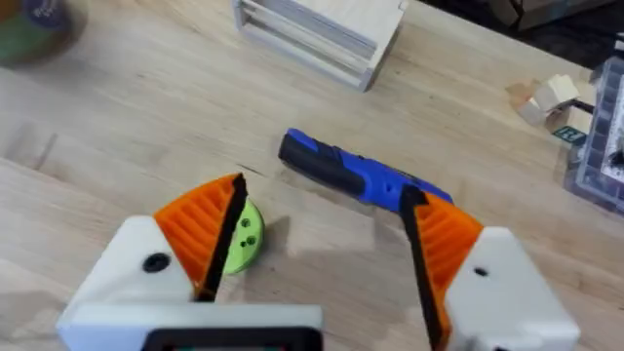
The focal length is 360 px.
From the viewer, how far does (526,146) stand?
1.486ft

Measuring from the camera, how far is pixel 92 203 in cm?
38.2

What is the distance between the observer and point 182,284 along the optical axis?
123mm

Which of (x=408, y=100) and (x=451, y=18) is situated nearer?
(x=408, y=100)

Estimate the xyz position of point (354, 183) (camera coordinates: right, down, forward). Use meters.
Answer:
(0.040, 0.014, 0.371)

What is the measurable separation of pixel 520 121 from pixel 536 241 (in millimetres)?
154

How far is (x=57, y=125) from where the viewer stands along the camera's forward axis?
0.401 m

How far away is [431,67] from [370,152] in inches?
5.90

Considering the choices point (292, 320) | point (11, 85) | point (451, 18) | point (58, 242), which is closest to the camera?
point (292, 320)

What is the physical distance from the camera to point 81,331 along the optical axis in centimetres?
10.8

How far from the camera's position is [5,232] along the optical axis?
1.202 ft

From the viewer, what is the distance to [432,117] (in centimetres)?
45.1

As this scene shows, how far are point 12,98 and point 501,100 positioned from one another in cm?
59.2

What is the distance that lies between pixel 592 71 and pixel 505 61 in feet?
0.405

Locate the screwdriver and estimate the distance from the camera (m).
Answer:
[361, 175], 0.371 m

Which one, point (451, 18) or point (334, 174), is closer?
point (334, 174)

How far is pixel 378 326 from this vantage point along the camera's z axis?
378 millimetres

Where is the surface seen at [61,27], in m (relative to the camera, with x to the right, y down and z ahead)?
(-0.297, -0.167, 0.416)
